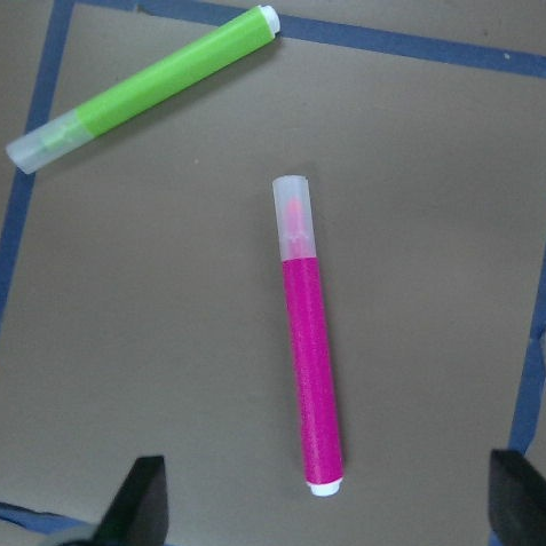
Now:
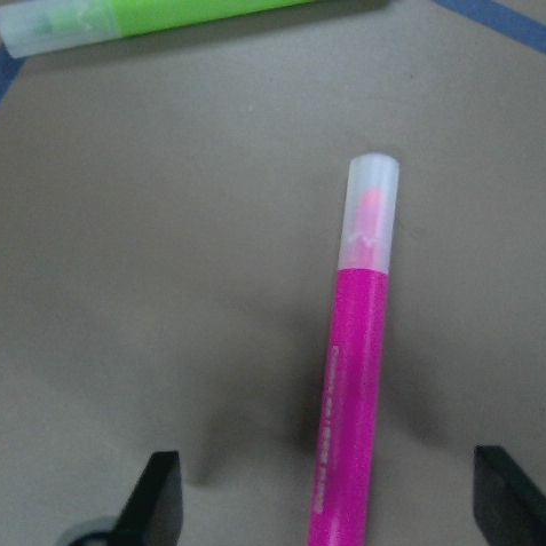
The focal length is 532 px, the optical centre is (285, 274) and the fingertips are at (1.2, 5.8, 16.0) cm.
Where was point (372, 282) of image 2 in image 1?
[303, 266]
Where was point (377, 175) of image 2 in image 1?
[291, 190]
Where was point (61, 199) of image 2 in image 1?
[86, 263]
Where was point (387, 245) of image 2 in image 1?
[310, 237]
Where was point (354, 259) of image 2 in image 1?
[288, 253]
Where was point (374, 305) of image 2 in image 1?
[309, 283]
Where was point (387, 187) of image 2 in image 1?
[300, 196]
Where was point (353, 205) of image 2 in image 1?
[279, 214]
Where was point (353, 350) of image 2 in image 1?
[301, 321]
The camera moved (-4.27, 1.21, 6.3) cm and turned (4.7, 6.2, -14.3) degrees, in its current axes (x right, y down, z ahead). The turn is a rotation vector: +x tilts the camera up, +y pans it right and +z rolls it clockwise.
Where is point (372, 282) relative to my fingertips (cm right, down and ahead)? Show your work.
In image 1: (303, 266)
Lens distortion: small
With the camera's turn undone = (303, 266) rotated by (-4.7, -6.2, 14.3) degrees = (242, 307)
Disparity in x = 242 - 372 = -130 px
Pixels from centre = 242 - 285 = -43 px
Depth = (focal length * move right - pixels from centre * move ahead) / disparity = (532 * (-4.27) - (-43) * 6.3) / (-130) = (-2271.64 - (-270.9)) / (-130) = -2000.74 / (-130) = 15.4 cm
Right of the camera = (x - centre x) * depth / focal length = (372 - 285) * 15.4 / 532 = 2.5 cm
Down from the camera = (y - centre y) * depth / focal length = (282 - 274) * 15.4 / 532 = 0.2 cm
From the fingertips = (right, down, depth) - fingertips = (2.5, 0.2, 15.4) - (1.2, 5.8, 16.0) = (1.3, -5.6, -0.6) cm
Would the fingertips close on that exact spot? no
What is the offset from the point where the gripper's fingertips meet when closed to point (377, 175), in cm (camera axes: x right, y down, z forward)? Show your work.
In image 1: (291, 190)
Lens distortion: small
With the camera's turn undone = (291, 190) rotated by (-4.7, -6.2, 14.3) degrees = (249, 231)
Disparity in x = 249 - 377 = -128 px
Pixels from centre = 249 - 285 = -36 px
Depth = (focal length * move right - pixels from centre * move ahead) / disparity = (532 * (-4.27) - (-36) * 6.3) / (-128) = (-2271.64 - (-226.8)) / (-128) = -2044.84 / (-128) = 16.0 cm
Right of the camera = (x - centre x) * depth / focal length = (377 - 285) * 16.0 / 532 = 2.8 cm
Down from the camera = (y - centre y) * depth / focal length = (175 - 274) * 16.0 / 532 = -3.0 cm
From the fingertips = (right, down, depth) - fingertips = (2.8, -3.0, 16.0) - (1.2, 5.8, 16.0) = (1.6, -8.8, 0.0) cm
Would the fingertips close on that exact spot? no
